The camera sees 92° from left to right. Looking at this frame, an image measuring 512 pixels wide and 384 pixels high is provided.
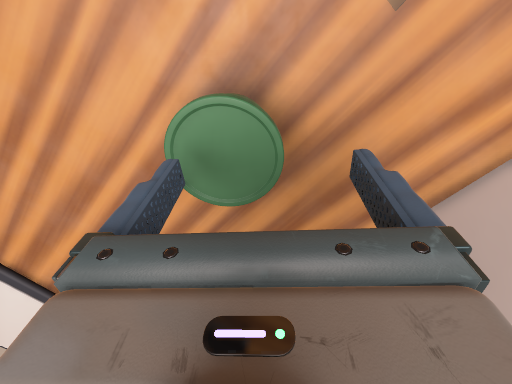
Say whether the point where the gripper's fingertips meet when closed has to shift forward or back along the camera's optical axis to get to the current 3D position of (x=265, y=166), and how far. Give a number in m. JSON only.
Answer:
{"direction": "forward", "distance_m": 0.035}

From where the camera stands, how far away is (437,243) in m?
0.069

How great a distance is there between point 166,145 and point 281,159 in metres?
0.089

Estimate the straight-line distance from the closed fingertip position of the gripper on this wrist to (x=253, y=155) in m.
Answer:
0.033

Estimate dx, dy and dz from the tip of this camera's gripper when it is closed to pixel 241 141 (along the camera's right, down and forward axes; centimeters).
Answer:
(-1.7, -2.2, 2.4)

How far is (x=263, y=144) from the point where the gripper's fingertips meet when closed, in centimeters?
3.2

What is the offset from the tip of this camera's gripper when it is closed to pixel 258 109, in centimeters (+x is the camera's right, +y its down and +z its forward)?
(-0.4, -4.2, 0.9)

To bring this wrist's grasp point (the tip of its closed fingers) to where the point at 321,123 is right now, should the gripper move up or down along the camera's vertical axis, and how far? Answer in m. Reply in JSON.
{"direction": "up", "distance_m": 0.049}

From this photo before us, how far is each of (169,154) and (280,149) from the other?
87mm

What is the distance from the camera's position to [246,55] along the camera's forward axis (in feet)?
0.678

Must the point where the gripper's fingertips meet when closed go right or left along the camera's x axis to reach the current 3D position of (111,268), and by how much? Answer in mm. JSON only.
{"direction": "left", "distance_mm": 47}

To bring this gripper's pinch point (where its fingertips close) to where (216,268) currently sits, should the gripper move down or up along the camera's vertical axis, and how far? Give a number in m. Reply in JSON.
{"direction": "down", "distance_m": 0.037}

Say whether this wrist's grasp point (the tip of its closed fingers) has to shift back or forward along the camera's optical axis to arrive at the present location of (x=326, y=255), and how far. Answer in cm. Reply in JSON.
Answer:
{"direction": "back", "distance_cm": 9.5}

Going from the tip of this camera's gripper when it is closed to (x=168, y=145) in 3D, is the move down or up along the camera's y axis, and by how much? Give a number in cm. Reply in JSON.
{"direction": "up", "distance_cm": 2.0}

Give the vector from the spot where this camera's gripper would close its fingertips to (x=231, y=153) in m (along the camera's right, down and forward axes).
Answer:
(-0.025, -0.014, 0.030)

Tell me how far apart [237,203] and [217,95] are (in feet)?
0.297

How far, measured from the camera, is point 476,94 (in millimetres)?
216

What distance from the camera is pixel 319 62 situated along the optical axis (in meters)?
0.207

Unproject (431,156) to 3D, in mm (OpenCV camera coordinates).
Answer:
(177, -36, 249)

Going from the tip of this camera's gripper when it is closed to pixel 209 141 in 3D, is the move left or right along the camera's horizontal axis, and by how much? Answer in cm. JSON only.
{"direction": "left", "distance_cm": 4.1}
